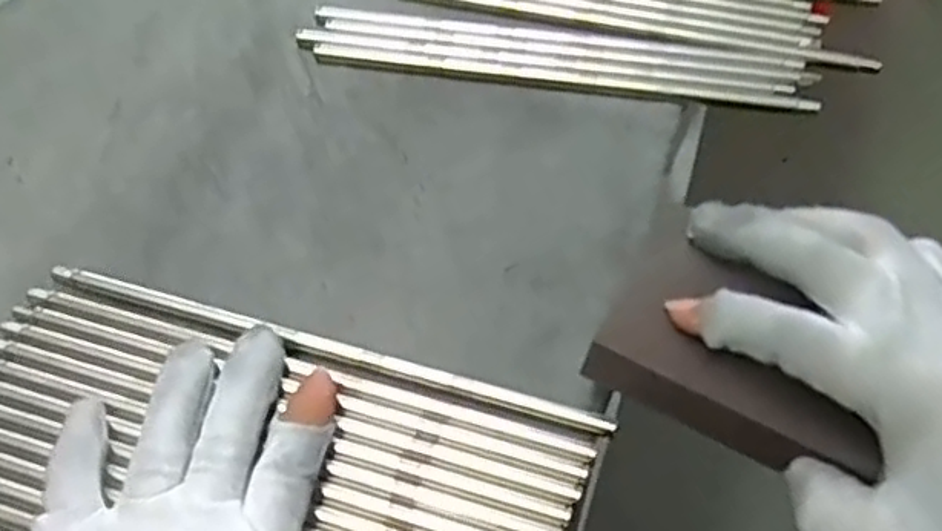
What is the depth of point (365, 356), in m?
0.325
